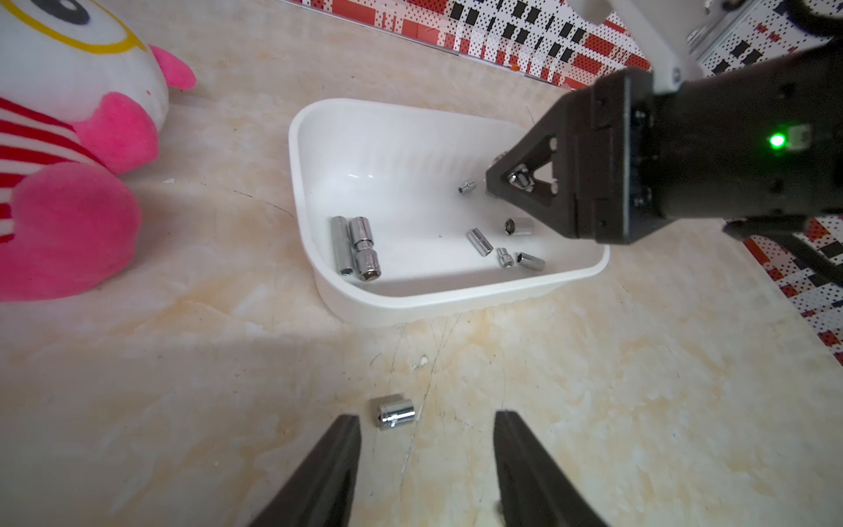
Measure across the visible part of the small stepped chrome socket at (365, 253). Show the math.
Real size: about 5.0 cm
Edges: (358, 216), (371, 280)
Size in the image = sqrt((371 - 358)^2 + (280 - 216)^2) = 65 px
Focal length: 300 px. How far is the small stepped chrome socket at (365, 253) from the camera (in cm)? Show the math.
Depth = focal length * real size / size in the image = 300 * 5.0 / 65 = 23.1 cm
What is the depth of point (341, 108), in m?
0.221
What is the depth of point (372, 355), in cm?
20.2
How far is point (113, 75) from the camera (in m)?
0.164
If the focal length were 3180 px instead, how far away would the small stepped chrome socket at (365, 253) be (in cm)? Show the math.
Depth = focal length * real size / size in the image = 3180 * 5.0 / 65 = 244.6 cm
